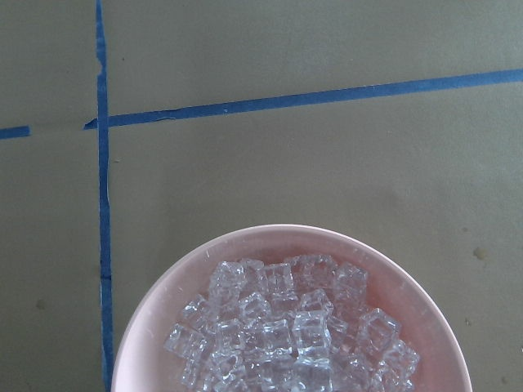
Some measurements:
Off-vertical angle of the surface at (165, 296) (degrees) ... 13 deg
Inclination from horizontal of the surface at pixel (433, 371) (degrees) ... 80 deg
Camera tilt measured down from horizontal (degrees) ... 82 deg
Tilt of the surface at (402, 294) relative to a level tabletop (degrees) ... 77 deg
